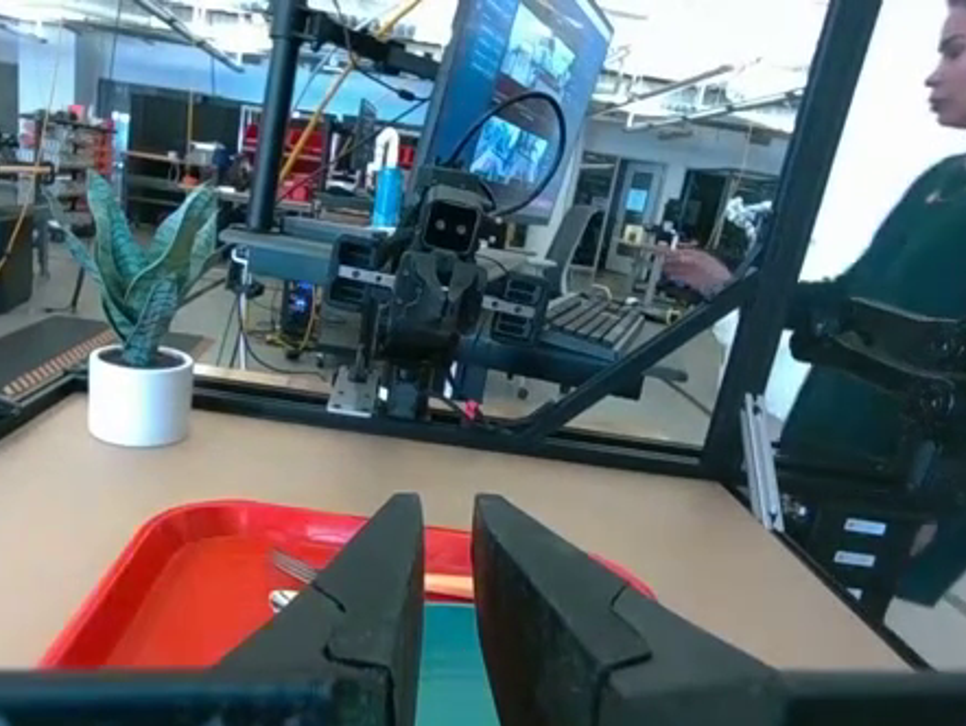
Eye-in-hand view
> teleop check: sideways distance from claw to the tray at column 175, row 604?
Left 14.8 cm
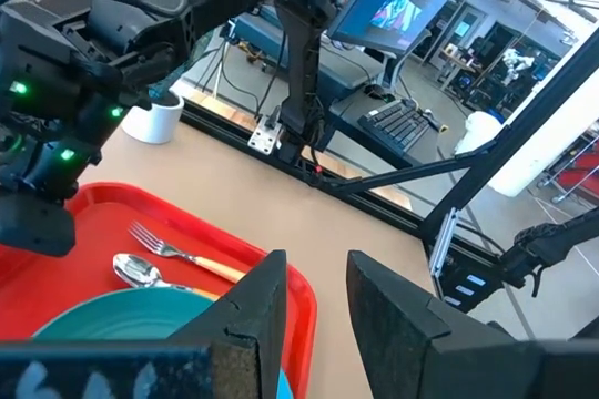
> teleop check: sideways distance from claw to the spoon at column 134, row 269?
Left 20.0 cm
